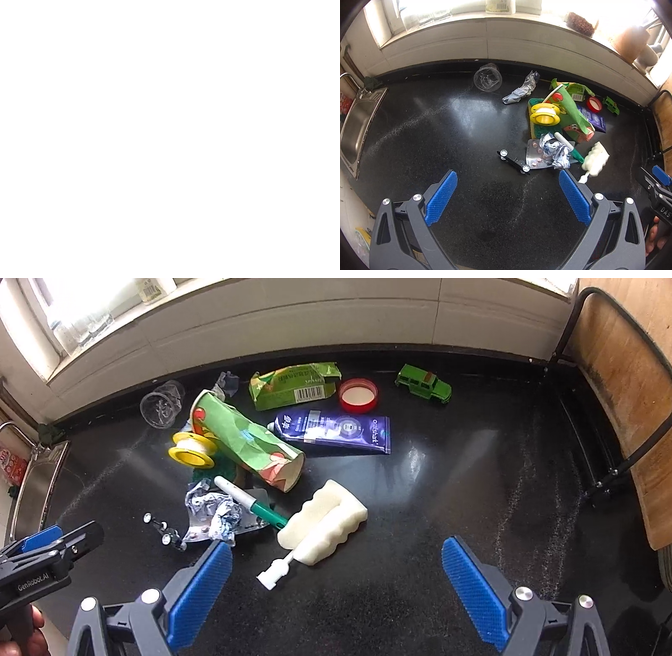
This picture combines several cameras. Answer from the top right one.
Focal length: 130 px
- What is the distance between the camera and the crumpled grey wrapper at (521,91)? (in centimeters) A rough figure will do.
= 29
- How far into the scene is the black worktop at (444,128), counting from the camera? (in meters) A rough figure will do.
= 0.27
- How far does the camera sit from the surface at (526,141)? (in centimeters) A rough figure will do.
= 27
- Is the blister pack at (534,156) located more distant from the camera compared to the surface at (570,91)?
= no
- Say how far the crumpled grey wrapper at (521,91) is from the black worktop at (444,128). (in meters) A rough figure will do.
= 0.20
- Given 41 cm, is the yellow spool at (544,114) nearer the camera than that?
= yes
